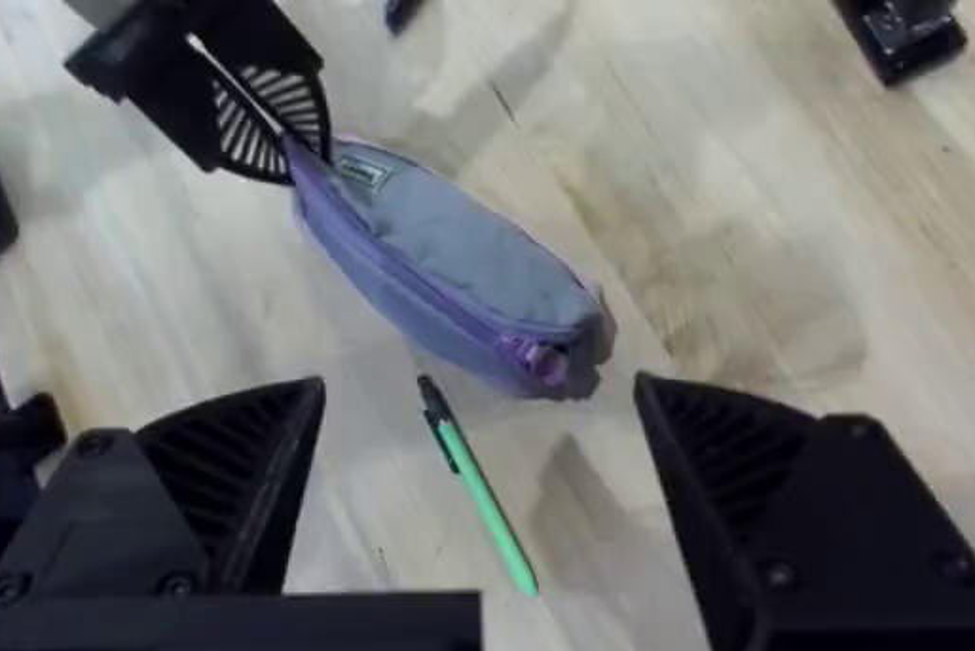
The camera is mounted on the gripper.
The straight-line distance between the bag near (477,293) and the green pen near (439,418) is 11.4 cm.
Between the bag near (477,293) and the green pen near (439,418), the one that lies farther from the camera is the green pen.
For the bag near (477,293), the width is 8.2 cm.
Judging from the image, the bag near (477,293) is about 20.6 cm long.
